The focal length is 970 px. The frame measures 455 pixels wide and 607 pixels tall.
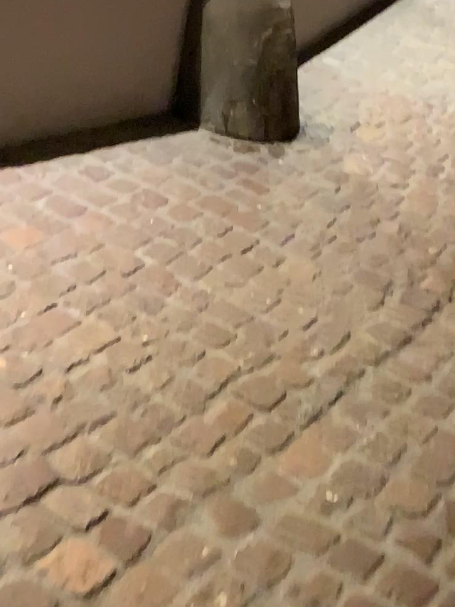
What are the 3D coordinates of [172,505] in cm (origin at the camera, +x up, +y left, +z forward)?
(-37, 10, 177)

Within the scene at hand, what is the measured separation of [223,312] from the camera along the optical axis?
92.2 inches

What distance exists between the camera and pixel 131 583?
5.23 feet

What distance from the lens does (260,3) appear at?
312 centimetres

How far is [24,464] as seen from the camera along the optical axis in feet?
5.92

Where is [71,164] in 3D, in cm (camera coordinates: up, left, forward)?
(40, 45, 286)

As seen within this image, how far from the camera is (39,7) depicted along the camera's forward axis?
275 centimetres

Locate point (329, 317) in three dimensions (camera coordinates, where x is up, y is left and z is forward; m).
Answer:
(-0.03, -0.25, 2.39)

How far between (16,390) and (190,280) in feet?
2.02

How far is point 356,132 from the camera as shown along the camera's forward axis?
3468mm

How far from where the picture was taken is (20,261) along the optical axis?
7.83 ft

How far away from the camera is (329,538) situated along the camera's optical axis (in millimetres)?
1725

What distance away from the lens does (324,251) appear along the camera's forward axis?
8.75 ft
